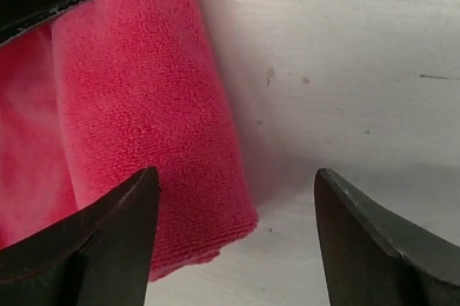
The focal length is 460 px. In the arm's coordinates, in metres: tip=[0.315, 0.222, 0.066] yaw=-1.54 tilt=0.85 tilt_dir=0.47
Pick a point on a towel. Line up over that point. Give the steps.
Towel: pixel (104, 93)
Spot straight below the gripper: (291, 151)
Error right in the picture ≈ -0.059 m
Error up in the picture ≈ 0.026 m
Picture right, in the arm's axes = (cos(yaw), sin(yaw)) = (cos(-1.54), sin(-1.54)) = (0.031, -1.000)
Picture up, in the arm's axes = (-sin(yaw), cos(yaw)) = (1.000, 0.031)
Move = error right · picture right + error up · picture up = -0.059 · (0.031, -1.000) + 0.026 · (1.000, 0.031) = (0.024, 0.060) m
Goal = tip + move = (0.315, 0.222) + (0.024, 0.060) = (0.339, 0.282) m
Distance to move = √(0.024² + 0.060²) = 0.065 m
Lined up to begin with (within 0.02 m)? 0.065 ≥ 0.02, so no
